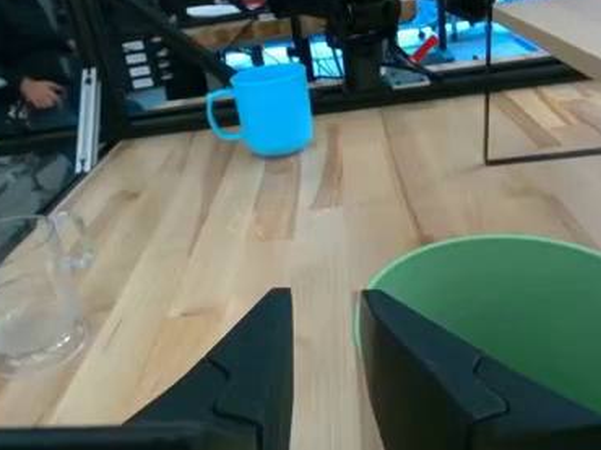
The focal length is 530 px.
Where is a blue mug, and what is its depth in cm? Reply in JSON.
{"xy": [270, 90], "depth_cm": 56.5}
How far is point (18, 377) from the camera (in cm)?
34.4
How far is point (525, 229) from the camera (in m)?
0.404
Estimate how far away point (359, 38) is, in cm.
68.5
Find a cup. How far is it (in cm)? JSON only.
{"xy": [4, 268], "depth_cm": 30.9}
